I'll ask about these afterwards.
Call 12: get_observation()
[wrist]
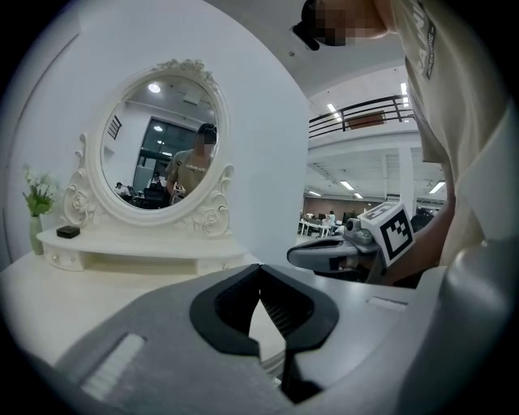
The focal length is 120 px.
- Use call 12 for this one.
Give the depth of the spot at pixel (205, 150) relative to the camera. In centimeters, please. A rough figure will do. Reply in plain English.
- Relative to the camera, the spot at pixel (205, 150) sits at a depth of 47 centimetres.
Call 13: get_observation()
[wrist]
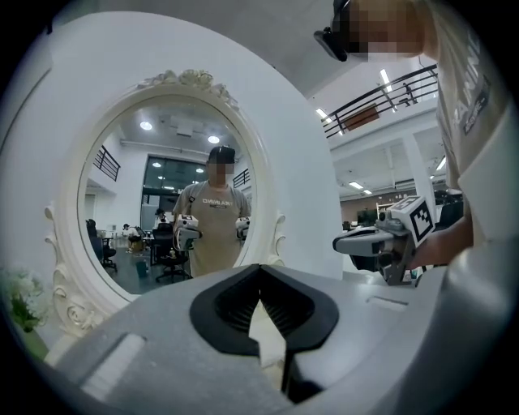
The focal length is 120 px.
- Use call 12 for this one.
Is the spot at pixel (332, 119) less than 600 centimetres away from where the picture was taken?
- yes
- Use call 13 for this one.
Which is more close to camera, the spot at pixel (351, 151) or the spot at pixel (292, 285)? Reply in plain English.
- Of the spot at pixel (351, 151) and the spot at pixel (292, 285), nearest the camera position is the spot at pixel (292, 285).
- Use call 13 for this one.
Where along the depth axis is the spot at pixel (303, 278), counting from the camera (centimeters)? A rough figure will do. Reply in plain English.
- Looking through the camera, the spot at pixel (303, 278) is about 8 centimetres away.
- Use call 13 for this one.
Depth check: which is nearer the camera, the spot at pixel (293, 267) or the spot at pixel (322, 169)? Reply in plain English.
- Comparing the spot at pixel (293, 267) with the spot at pixel (322, 169), the nearer to the camera is the spot at pixel (293, 267).
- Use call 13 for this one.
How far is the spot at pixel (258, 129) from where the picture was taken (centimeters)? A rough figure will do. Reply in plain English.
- The camera depth at the spot at pixel (258, 129) is 41 centimetres.
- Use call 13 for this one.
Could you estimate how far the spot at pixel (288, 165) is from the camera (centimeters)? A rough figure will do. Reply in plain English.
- Measured from the camera, the spot at pixel (288, 165) is 50 centimetres away.
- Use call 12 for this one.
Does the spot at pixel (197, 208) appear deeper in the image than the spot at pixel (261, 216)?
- no
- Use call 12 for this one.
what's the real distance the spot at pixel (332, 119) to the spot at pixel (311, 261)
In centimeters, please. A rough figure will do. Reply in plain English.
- From the spot at pixel (332, 119) to the spot at pixel (311, 261) it is 393 centimetres.
